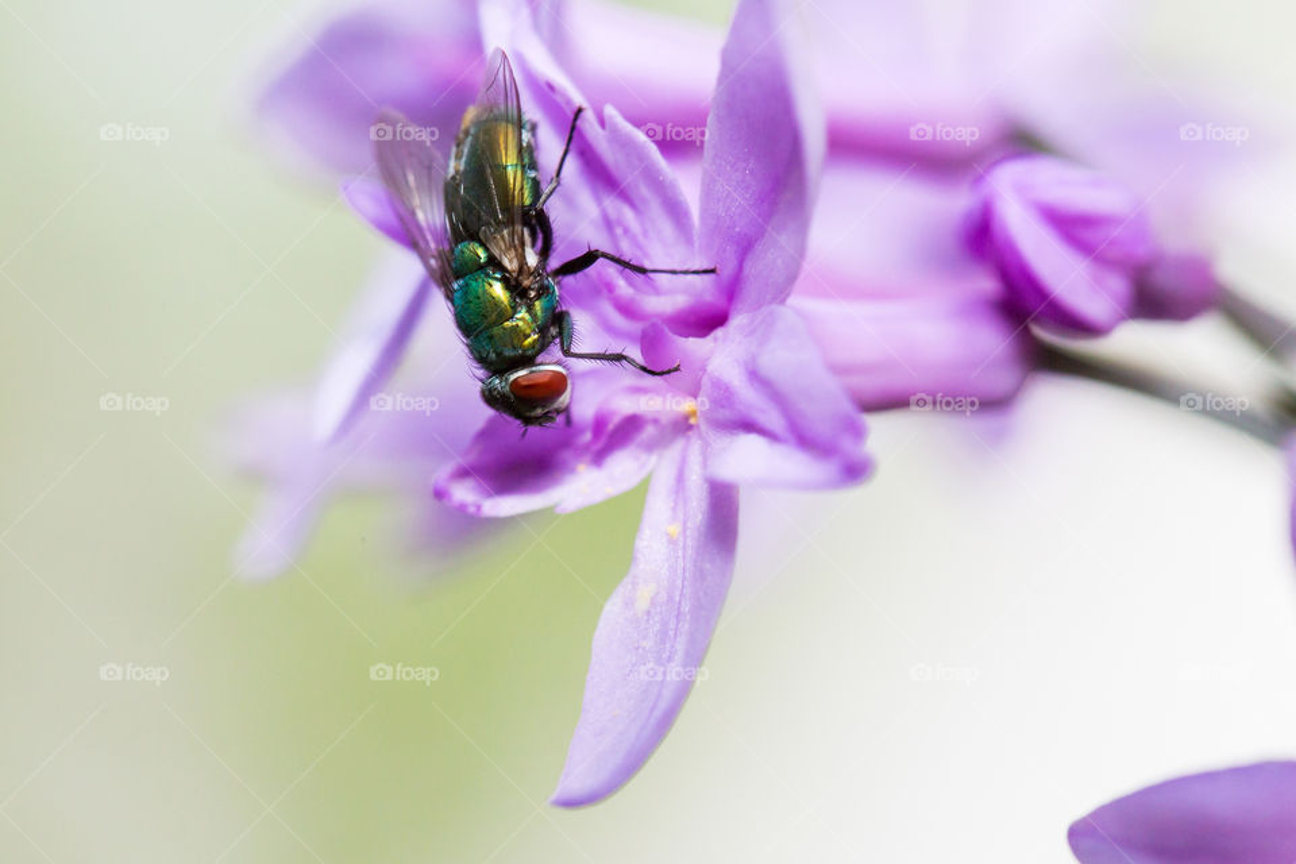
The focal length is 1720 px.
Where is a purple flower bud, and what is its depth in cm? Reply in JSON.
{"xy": [1063, 242], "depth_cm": 4.5}
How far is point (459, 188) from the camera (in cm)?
4.8
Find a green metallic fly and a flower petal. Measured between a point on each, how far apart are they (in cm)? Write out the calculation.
Green metallic fly: pixel (497, 245), depth ≈ 4.8 cm
Flower petal: pixel (654, 625), depth ≈ 4.3 cm
Offset across the image ≈ 1.1 cm
Depth offset = 4.8 - 4.3 = 0.5 cm
Straight-line distance = √(offset across the image² + depth offset²) = √(1.1² + 0.5²) = 1.2 cm
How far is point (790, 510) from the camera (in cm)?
6.0
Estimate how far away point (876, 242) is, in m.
0.052
